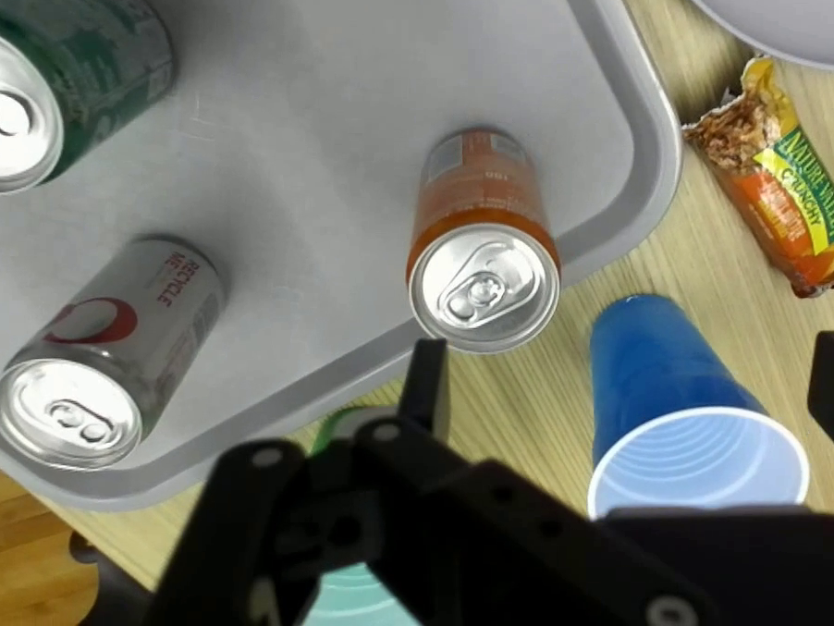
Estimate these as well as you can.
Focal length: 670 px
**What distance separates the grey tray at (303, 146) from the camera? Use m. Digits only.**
0.317

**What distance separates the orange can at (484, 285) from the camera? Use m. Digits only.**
0.239

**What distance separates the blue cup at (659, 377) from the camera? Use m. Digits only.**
0.296

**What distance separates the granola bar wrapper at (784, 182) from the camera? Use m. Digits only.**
0.315

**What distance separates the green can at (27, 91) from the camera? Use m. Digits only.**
0.199

